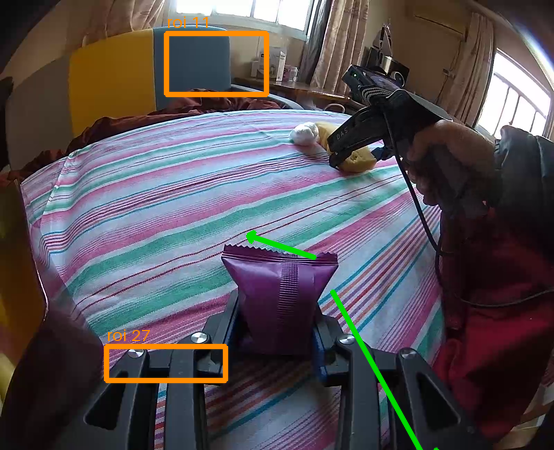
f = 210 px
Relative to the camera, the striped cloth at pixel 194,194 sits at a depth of 19 centimeters.
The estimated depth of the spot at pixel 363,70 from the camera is 18 centimeters.
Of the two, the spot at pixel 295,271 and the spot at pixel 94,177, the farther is the spot at pixel 94,177.
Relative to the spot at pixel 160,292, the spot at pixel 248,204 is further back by 8 centimeters.
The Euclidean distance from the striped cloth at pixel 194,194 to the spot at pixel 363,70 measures 25 centimeters.
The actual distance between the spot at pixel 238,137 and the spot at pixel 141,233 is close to 23 centimeters.
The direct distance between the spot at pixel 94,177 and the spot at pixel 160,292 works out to 21 centimeters.
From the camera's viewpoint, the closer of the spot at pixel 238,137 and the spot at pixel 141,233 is the spot at pixel 141,233.
